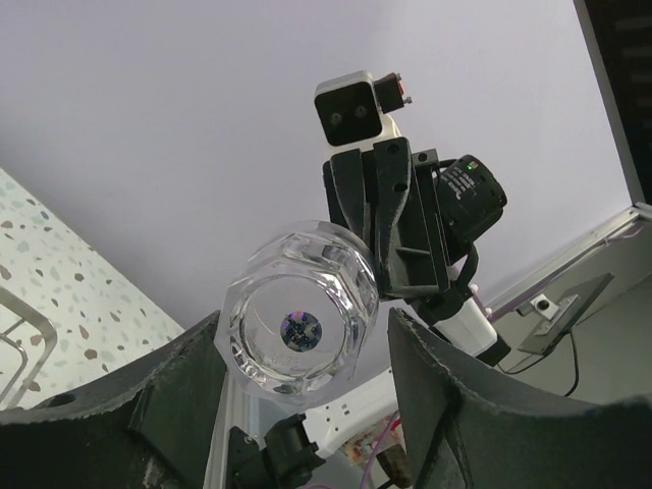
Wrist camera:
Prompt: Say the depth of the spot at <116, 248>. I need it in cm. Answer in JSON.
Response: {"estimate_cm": 73.3}

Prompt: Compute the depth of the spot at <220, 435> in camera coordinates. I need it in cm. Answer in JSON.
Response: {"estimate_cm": 66.0}

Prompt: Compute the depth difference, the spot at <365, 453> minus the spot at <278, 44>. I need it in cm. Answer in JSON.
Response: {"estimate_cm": 40.7}

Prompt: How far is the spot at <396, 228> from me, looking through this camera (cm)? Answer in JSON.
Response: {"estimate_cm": 22.6}

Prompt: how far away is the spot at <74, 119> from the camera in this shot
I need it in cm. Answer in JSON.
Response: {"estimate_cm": 64.2}

